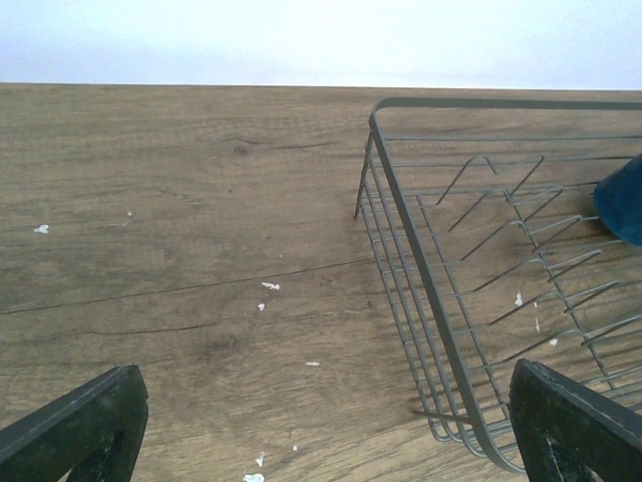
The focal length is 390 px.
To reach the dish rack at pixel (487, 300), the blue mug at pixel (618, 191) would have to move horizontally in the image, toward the left.
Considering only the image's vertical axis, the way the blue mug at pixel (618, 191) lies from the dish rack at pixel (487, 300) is up.
